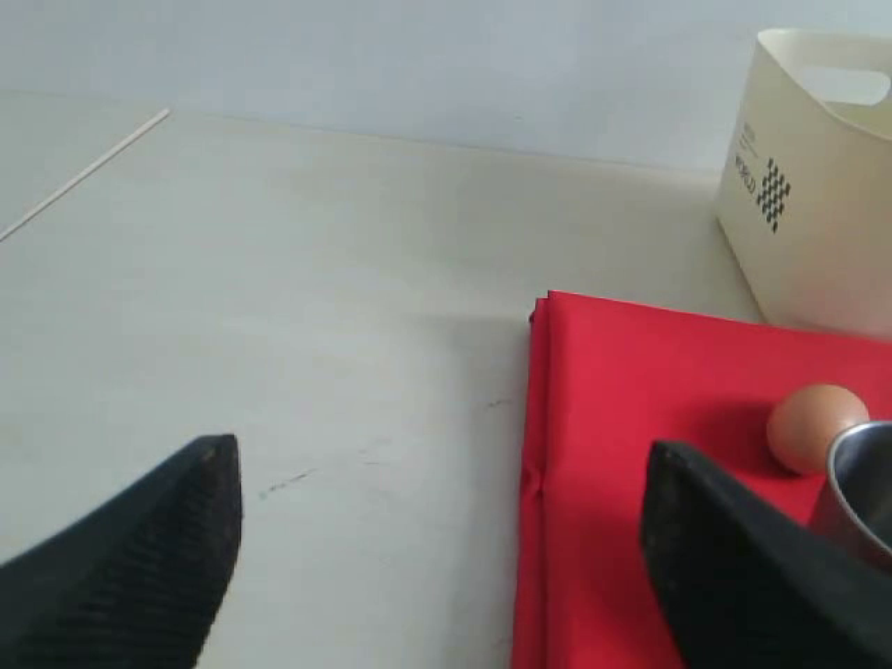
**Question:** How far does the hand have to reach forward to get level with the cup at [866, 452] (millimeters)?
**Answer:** about 120 mm

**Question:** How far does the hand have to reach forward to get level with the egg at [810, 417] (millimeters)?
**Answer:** about 180 mm

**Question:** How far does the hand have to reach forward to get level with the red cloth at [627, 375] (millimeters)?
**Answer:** about 226 mm

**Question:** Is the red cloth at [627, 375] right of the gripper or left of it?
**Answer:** right

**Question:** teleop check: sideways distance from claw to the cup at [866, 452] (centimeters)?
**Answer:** right by 15.5 cm

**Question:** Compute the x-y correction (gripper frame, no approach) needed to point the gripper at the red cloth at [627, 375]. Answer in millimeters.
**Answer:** right by 96 mm; down by 91 mm

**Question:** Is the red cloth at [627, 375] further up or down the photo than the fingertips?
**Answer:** up

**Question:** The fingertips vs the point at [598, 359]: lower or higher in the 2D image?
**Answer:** lower

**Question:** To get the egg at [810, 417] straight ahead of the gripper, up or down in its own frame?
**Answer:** down

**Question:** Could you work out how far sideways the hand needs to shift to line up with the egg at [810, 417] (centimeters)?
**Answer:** right by 16.8 cm

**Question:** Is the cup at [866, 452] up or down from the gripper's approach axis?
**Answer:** down

